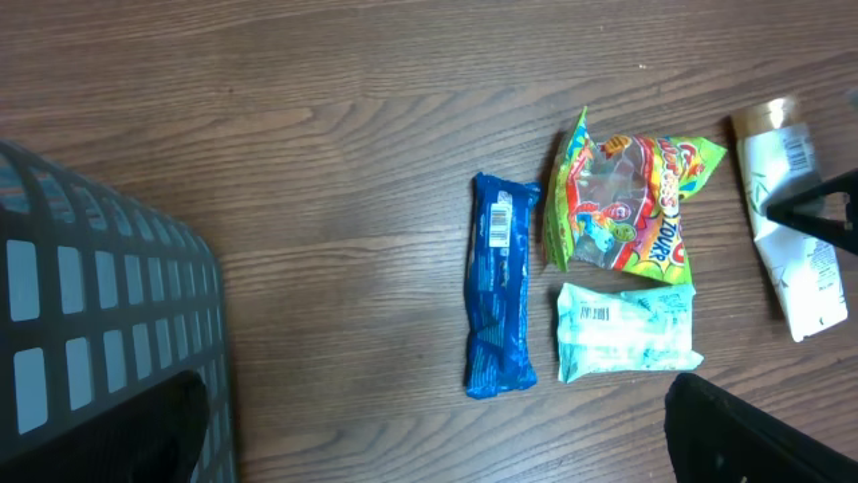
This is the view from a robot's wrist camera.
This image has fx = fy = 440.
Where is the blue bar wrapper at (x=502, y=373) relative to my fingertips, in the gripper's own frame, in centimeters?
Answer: Right 5.8 centimetres, down 17.9 centimetres and forward 20.1 centimetres
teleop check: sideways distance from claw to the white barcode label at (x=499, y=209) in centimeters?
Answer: Right 5.7 centimetres
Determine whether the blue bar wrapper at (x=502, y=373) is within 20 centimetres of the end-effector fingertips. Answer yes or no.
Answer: No
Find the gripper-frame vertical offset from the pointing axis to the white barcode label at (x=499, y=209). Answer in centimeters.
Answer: Down 6.3 centimetres
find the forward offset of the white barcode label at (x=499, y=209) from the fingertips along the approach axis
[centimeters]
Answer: 26.7 centimetres
